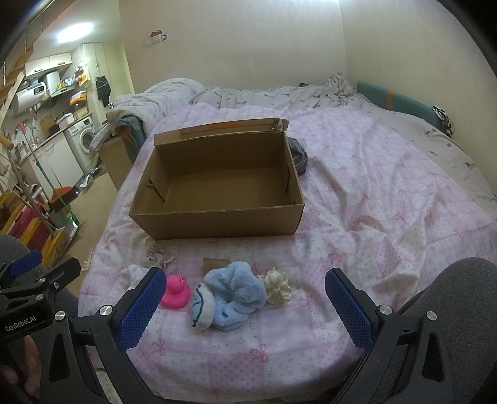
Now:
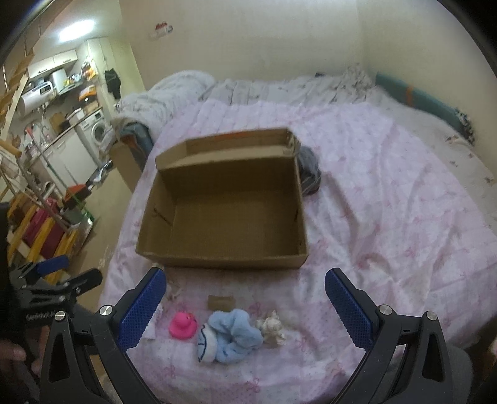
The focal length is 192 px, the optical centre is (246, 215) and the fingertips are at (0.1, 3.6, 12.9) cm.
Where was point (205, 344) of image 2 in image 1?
[202, 302]
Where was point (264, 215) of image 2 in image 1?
[257, 187]
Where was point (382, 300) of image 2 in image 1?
[382, 253]
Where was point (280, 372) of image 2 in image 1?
[288, 335]
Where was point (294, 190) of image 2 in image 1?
[285, 157]
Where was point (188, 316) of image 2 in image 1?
[181, 279]
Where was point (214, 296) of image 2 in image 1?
[209, 258]
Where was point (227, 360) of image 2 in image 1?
[227, 321]
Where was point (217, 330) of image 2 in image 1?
[215, 287]
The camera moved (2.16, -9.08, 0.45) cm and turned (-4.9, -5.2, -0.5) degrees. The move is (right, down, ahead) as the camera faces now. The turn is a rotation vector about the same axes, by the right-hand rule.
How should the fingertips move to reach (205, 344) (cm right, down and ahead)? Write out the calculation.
Same point in image 1: (202, 302)
Lens distortion: too large to triangulate
Estimated depth ≈ 21.0 cm
Right of the camera ≈ -5.5 cm
Down from the camera ≈ 17.3 cm
Offset = (right, down, depth) − fingertips = (-5.5, 17.3, 21.0) − (0.1, 3.6, 12.9) = (-5.6, 13.7, 8.1) cm
Between the fingers? no
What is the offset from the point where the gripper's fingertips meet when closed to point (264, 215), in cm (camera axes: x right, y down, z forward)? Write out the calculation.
Same point in image 1: (257, 187)
Lens distortion: small
With the camera's turn undone = (257, 187) rotated by (4.9, 5.2, 0.5) degrees = (275, 170)
Parallax in y = 170 − 215 = -45 px
Pixels from centre = 170 − 215 = -45 px
Depth = (focal length × move down − pixels from centre × move ahead) / parallax = (192 × (-9.08) − (-45) × 0.45) / (-45) = (-1743.36 − (-20.25)) / (-45) = -1723.11 / (-45) = 38.3 cm
Right of the camera ≈ 3.4 cm
Down from the camera ≈ -0.1 cm
Offset = (right, down, depth) − fingertips = (3.4, -0.1, 38.3) − (0.1, 3.6, 12.9) = (3.3, -3.7, 25.4) cm
Between the fingers? no
